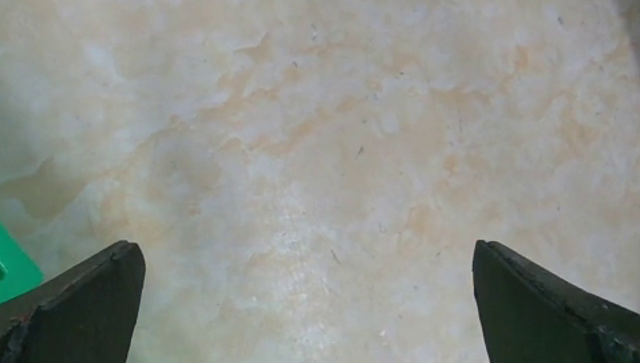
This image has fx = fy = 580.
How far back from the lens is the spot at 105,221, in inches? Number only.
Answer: 12.2
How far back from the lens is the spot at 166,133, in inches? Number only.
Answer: 12.9
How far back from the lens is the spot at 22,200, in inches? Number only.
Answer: 11.5
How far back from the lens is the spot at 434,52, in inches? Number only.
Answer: 16.3
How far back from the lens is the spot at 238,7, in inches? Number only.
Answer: 14.0
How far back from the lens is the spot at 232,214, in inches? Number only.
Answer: 13.4
